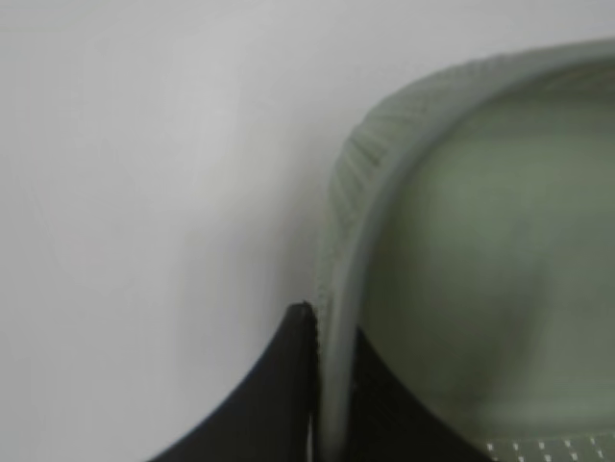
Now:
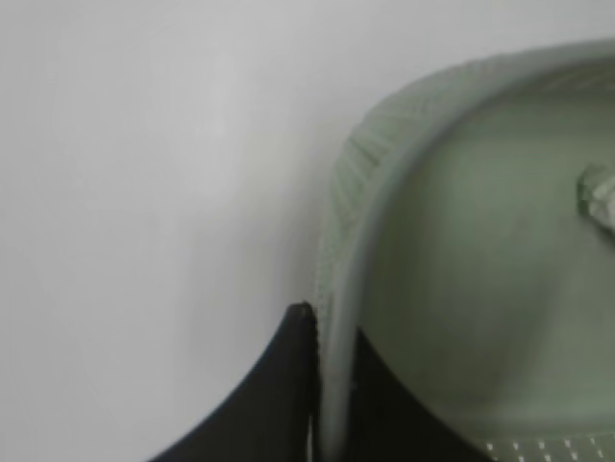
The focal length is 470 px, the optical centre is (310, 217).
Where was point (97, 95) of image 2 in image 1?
[61, 103]
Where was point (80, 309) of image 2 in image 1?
[48, 313]
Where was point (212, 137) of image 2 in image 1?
[176, 141]
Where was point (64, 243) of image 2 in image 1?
[31, 248]
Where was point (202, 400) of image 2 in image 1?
[171, 401]
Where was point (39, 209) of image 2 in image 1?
[6, 215]
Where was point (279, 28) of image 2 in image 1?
[237, 36]
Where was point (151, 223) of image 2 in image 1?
[117, 227]
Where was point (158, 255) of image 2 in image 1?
[124, 258]
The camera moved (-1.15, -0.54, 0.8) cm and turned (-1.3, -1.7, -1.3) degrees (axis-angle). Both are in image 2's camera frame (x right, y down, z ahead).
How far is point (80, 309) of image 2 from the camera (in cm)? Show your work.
Same point in image 1: (48, 313)
Lens distortion: small
Corrected for the turn = (48, 313) rotated by (1.3, 1.7, 1.3) degrees = (65, 295)
Disparity in x = 65 - 80 = -15 px
Pixels from centre = 65 - 310 = -245 px
Depth = (focal length · move right - pixels from centre · move ahead) / disparity = (470 · (-1.15) - (-245) · 0.8) / (-15) = (-540.5 - (-196)) / (-15) = -344.5 / (-15) = 23.0 cm
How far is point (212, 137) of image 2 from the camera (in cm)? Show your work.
Same point in image 1: (176, 141)
Lens distortion: small
Corrected for the turn = (176, 141) rotated by (1.3, 1.7, 1.3) degrees = (192, 128)
Disparity in x = 192 - 212 = -20 px
Pixels from centre = 192 - 310 = -118 px
Depth = (focal length · move right - pixels from centre · move ahead) / disparity = (470 · (-1.15) - (-118) · 0.8) / (-20) = (-540.5 - (-94.4)) / (-20) = -446.1 / (-20) = 22.3 cm
